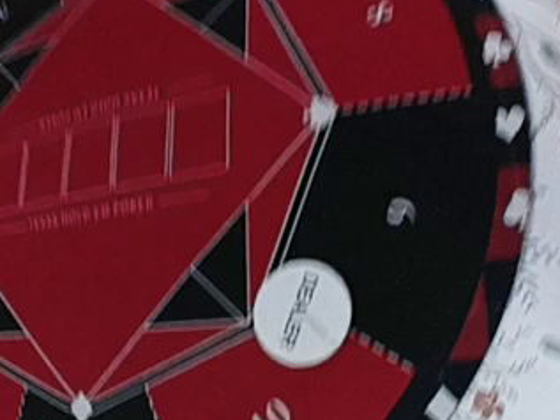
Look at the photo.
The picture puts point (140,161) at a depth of 33.3 cm.
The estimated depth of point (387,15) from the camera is 30.4 cm.
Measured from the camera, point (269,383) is 27.2 cm away.
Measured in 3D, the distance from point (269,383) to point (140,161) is 14.4 cm.
